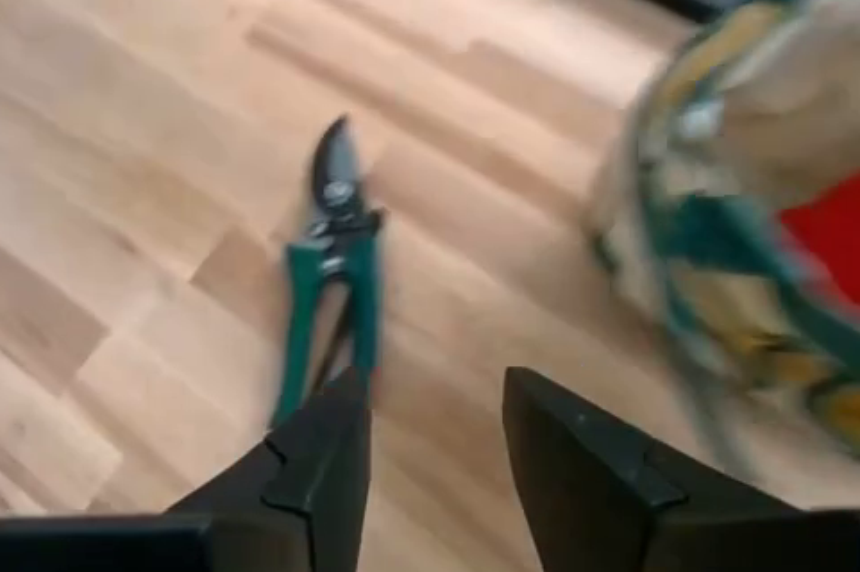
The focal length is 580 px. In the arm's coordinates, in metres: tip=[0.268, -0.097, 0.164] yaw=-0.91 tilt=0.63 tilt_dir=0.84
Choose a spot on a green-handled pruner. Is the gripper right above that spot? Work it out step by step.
Green-handled pruner: pixel (331, 254)
Going straight down, the gripper lands at: (463, 419)
Error right in the image ≈ -0.063 m
Error up in the image ≈ 0.080 m
Image right, in the arm's axes = (cos(yaw), sin(yaw)) = (cos(-0.91), sin(-0.91)) = (0.614, -0.790)
Image up, in the arm's axes = (-sin(yaw), cos(yaw)) = (0.790, 0.614)
Move = error right × image right + error up × image up = -0.063 × (0.614, -0.790) + 0.080 × (0.790, 0.614) = (0.025, 0.099) m
Target = tip + move = (0.268, -0.097) + (0.025, 0.099) = (0.293, 0.002) m
Length of the move = √(0.025² + 0.099²) = 0.102 m
Lined up (within 0.02 m)? 0.102 ≥ 0.02, so no
